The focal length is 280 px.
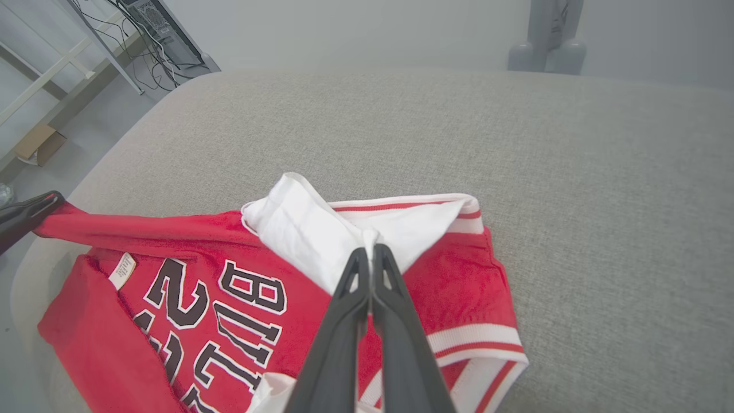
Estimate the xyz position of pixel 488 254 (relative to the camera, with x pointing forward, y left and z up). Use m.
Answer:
(0.155, -0.068, -0.028)

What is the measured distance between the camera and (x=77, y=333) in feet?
0.803

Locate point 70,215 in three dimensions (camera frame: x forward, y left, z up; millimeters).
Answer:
(256, 280, -10)

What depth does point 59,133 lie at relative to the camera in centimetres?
133.1

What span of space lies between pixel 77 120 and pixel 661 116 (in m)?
2.102

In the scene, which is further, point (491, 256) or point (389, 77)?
point (389, 77)

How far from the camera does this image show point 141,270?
9.82 inches

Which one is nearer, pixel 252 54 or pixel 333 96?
pixel 333 96

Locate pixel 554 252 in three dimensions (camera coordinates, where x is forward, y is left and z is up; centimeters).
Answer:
(15.5, -10.5, -2.7)

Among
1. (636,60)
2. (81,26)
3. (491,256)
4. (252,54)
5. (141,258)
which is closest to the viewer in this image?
(491,256)

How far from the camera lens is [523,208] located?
175 millimetres

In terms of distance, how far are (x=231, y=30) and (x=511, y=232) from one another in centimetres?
88.6

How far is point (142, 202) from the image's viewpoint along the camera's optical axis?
0.311 metres

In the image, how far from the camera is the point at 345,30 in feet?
1.904

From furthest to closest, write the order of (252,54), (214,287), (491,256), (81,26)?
(81,26)
(252,54)
(214,287)
(491,256)

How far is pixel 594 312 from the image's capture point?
0.135m

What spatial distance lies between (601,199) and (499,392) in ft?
0.414

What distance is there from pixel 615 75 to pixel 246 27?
79.4 cm

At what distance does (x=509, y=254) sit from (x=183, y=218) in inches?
9.88

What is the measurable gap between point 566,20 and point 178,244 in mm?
564

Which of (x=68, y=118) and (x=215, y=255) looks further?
(x=68, y=118)

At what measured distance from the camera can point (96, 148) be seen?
4.147 ft

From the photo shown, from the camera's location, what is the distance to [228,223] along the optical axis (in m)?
0.219
